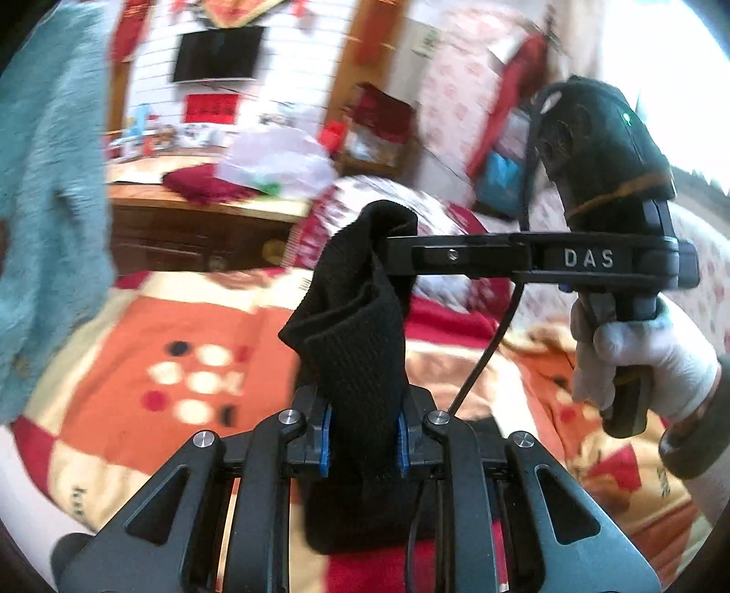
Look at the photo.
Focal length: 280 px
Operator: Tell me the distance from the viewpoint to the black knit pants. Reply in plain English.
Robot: The range from the camera to the black knit pants is 8.6 centimeters.
